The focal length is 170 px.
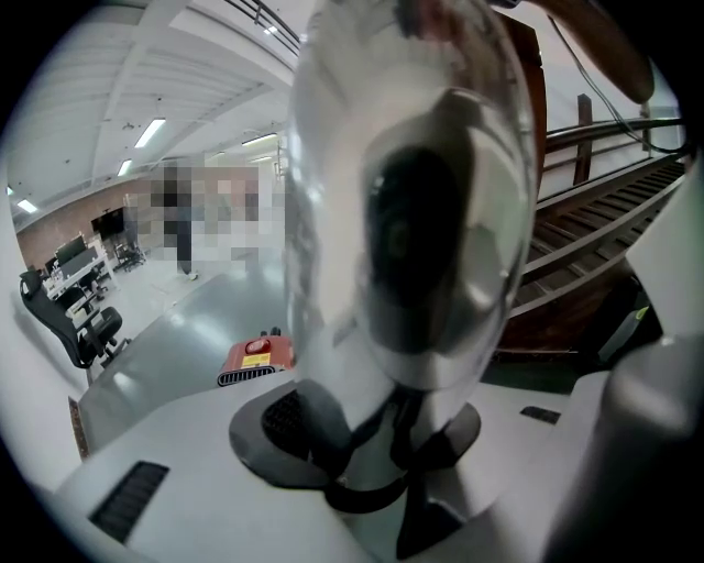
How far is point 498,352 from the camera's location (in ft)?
2.384

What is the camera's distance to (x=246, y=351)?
36.3 centimetres
